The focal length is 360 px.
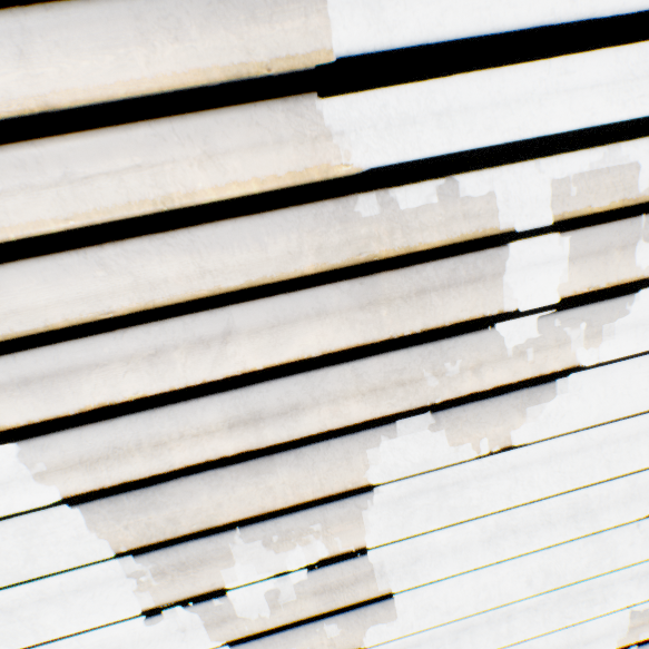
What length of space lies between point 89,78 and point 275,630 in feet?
5.59

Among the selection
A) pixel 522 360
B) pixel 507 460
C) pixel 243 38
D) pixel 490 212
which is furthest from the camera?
pixel 507 460

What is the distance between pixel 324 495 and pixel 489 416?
59 centimetres

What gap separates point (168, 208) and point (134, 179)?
94mm

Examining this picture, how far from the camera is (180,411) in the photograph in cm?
100

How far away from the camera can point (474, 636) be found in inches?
53.6

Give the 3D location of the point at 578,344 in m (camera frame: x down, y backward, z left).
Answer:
(0.07, -1.11, -0.81)

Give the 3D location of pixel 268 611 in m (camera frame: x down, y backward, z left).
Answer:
(0.99, -1.20, 0.19)

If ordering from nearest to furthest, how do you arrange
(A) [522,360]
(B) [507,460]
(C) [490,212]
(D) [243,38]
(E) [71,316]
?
(D) [243,38] → (E) [71,316] → (C) [490,212] → (A) [522,360] → (B) [507,460]

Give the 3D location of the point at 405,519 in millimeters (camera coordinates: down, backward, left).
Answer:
(666, -1184, -278)

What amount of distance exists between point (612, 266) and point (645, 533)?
112 centimetres

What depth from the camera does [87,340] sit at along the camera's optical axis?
93cm

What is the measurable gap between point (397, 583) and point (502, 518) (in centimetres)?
45

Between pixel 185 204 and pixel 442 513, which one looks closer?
pixel 185 204

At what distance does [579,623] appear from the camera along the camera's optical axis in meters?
1.42

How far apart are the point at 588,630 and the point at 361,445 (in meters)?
1.41

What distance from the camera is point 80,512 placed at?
3.39 feet

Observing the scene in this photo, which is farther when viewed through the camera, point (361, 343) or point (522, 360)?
point (522, 360)

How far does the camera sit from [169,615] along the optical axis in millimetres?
1156

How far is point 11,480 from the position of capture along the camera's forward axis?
3.24ft

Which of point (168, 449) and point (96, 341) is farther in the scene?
point (168, 449)

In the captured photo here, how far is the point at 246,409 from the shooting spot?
3.36 ft

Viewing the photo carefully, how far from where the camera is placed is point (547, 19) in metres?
0.89
